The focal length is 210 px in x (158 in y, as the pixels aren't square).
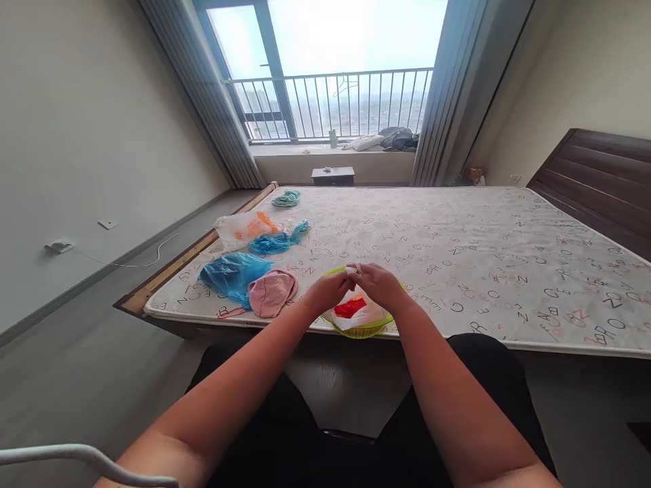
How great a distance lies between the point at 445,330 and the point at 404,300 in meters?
0.430

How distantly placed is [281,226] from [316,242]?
0.263 meters

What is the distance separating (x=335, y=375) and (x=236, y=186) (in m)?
2.889

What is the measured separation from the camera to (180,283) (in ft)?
3.245

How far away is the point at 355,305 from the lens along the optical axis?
0.591 m

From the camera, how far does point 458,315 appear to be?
2.230ft

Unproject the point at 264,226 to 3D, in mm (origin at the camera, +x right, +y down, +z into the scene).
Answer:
(-330, -126, 1199)

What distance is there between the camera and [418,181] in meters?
2.361

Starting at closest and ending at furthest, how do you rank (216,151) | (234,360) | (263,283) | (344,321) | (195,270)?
(234,360), (344,321), (263,283), (195,270), (216,151)

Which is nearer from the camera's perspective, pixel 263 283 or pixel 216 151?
pixel 263 283

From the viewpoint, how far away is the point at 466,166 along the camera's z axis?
7.222 ft

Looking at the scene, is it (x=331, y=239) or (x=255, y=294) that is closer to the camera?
(x=255, y=294)

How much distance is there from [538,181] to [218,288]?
223.1 centimetres

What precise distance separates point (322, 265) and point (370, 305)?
19.41 inches

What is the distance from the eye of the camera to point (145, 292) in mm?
937

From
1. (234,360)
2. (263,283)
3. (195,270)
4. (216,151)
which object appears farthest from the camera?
(216,151)

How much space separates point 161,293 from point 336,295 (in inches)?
35.49

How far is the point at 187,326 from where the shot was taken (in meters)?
1.198

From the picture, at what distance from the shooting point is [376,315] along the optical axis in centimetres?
46.2

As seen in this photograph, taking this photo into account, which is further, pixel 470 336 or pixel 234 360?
pixel 470 336

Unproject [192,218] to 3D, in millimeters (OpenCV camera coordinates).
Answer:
(-1422, -365, 2432)

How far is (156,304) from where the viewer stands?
909 mm

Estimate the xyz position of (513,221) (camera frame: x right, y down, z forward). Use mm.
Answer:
(1126, -182, 1159)
